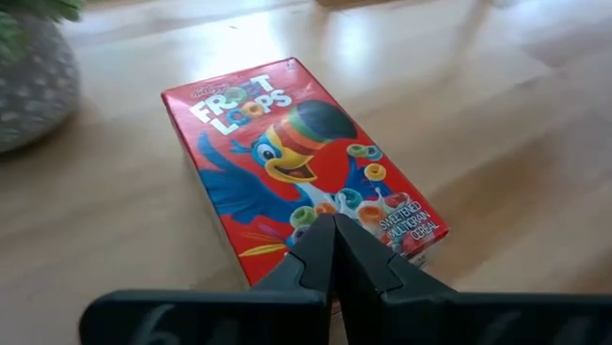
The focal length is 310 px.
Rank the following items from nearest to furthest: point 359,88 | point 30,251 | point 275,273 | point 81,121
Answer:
point 275,273 < point 30,251 < point 81,121 < point 359,88

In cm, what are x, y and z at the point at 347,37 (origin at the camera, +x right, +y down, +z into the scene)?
(3.7, -11.9, 27.5)

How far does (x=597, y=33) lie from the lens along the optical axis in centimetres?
33.3

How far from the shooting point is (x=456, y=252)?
0.154 metres

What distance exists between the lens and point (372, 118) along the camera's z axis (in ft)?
0.692

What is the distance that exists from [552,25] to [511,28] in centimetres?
5.8

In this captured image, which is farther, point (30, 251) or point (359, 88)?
point (359, 88)

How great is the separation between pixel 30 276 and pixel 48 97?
0.090m

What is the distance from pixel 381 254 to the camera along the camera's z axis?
7.4cm

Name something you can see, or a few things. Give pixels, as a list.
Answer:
- red cereal box (296,162)

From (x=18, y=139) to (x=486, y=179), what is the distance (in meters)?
0.258

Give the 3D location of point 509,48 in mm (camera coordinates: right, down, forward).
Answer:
(193, -118, 294)

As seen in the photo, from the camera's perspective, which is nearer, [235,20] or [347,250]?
[347,250]

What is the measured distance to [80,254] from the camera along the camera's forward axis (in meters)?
0.136

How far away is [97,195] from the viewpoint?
0.156 meters

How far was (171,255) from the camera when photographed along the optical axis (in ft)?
0.460

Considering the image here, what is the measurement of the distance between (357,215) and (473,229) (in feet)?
0.268

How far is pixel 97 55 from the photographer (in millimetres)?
227
